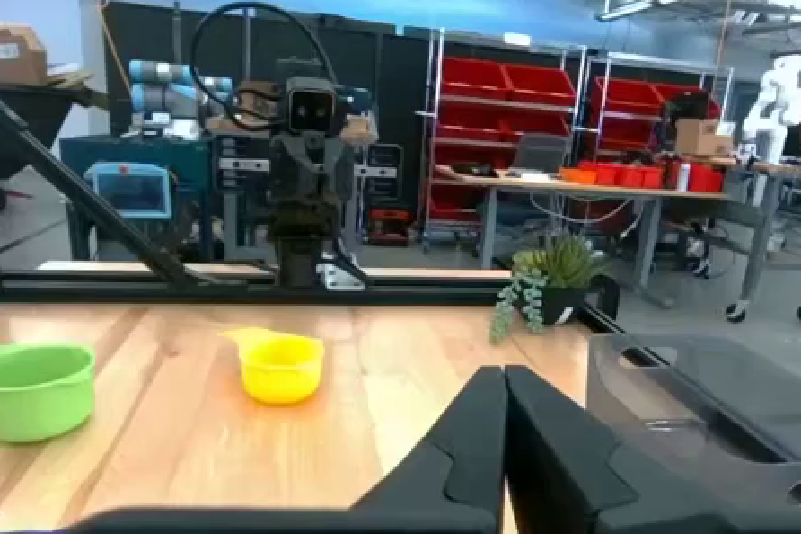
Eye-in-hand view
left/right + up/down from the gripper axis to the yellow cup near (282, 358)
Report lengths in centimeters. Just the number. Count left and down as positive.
(15.4, 18.1)

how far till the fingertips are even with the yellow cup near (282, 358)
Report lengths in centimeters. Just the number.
35.9

